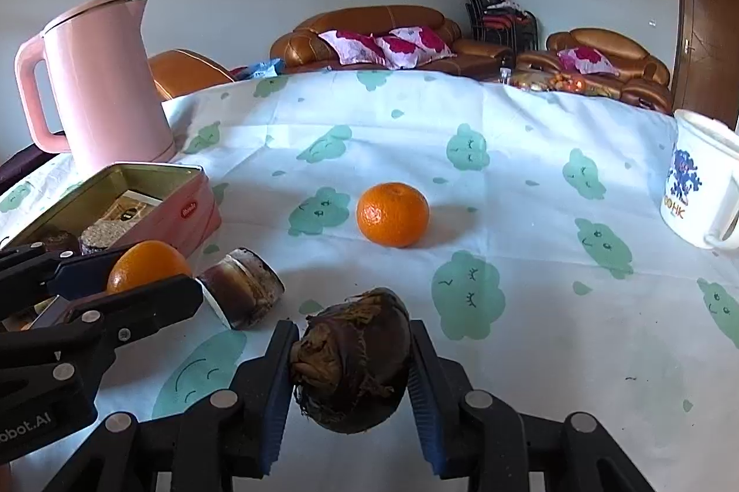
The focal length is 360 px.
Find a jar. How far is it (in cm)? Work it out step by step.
Position in the image: (244, 286)
Endpoints: (222, 259), (263, 317)
Size in the image = sqrt((263 - 222)^2 + (317 - 259)^2) = 71 px
Actual size: about 3.8 cm
Depth = focal length * actual size / size in the image = 360 * 3.8 / 71 = 19.3 cm
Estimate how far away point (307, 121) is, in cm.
39.6
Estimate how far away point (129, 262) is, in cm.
12.8
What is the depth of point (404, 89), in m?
0.373
